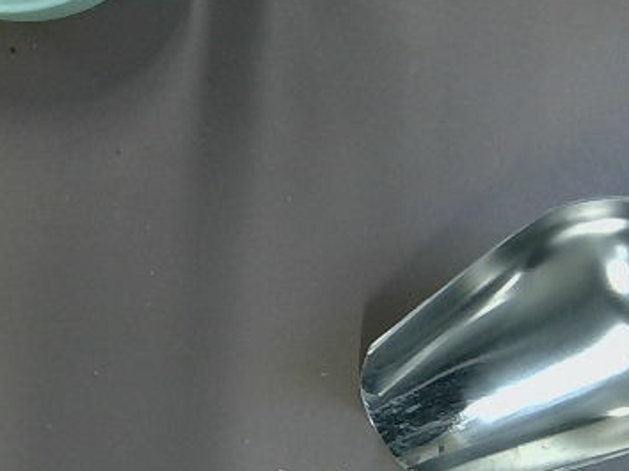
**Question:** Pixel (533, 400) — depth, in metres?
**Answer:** 0.333 metres.

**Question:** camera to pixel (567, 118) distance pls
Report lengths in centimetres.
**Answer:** 36.5 centimetres.

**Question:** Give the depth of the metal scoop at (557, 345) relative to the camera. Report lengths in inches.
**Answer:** 13.1 inches.

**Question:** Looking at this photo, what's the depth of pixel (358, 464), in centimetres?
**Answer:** 34.9 centimetres.

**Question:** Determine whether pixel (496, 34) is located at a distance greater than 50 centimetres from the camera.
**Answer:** No.

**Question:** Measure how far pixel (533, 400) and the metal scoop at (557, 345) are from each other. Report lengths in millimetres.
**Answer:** 24 millimetres.

